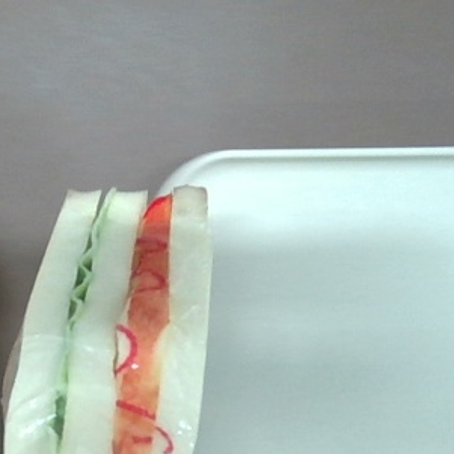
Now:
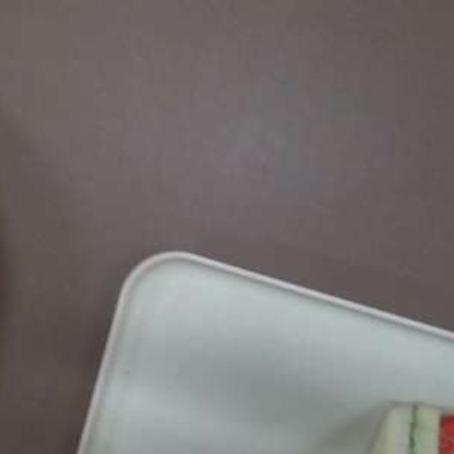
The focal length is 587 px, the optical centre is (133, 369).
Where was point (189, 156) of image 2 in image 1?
[186, 21]
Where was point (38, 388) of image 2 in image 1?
hidden
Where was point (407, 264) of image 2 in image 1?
out of view
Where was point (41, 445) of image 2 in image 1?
hidden
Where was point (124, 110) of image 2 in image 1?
out of view
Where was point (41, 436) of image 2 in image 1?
hidden
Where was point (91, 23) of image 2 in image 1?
out of view
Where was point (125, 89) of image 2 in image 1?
out of view
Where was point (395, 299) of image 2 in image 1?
out of view
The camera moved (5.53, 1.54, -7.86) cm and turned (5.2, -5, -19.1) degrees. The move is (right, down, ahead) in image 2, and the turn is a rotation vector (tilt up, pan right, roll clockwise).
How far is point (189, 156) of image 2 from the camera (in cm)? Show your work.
Same point in image 1: (186, 21)
Lens distortion: small
Without the rotation = (186, 21) rotated by (-5.2, 5, 19.1) degrees = (334, 126)
Parallax in x = 334 - 189 = 145 px
Pixels from centre = 334 - 133 = 201 px
Depth = (focal length * move right - pixels from centre * move ahead) / parallax = (587 * 5.53 - 201 * (-7.86)) / 145 = (3246.11 - (-1579.86)) / 145 = 4825.97 / 145 = 33.3 cm
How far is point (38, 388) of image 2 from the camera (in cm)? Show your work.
Same point in image 1: hidden, so can't triangulate
Estimated depth: about 37.9 cm
